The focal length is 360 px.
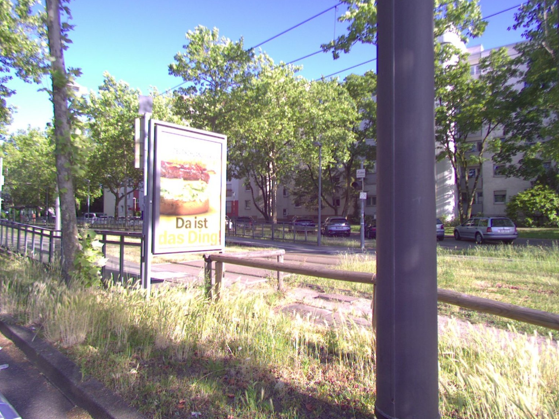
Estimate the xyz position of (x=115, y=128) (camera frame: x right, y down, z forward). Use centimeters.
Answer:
(-1315, -632, 2888)

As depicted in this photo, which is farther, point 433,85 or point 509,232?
point 509,232

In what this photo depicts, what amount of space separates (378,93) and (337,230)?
24.2 meters

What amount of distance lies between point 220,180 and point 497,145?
3262cm

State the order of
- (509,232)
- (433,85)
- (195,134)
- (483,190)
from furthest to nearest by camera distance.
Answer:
(483,190) → (509,232) → (195,134) → (433,85)

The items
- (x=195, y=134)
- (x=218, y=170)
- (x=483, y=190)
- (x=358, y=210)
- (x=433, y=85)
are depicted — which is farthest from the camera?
(x=358, y=210)

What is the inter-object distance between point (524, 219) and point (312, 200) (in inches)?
865

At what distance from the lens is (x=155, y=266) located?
31.8 feet

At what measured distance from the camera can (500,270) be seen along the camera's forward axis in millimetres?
9249

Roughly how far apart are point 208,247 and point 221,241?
0.95ft

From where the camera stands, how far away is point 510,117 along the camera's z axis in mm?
27534

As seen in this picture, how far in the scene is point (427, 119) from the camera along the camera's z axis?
1.94m

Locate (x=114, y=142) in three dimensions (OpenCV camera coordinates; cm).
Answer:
(-1509, -600, 3294)

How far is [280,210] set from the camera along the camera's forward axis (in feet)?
172

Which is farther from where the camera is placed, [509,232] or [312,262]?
[509,232]

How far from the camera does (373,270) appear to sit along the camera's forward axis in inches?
342

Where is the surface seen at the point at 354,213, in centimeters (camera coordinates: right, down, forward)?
(917, 51, 4513)

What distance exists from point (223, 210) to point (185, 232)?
802mm

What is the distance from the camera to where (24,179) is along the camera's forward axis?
161 ft

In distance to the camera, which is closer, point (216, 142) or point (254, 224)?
point (216, 142)

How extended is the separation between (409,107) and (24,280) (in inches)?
293

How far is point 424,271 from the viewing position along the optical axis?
8225 mm

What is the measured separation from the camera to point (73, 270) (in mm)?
8415
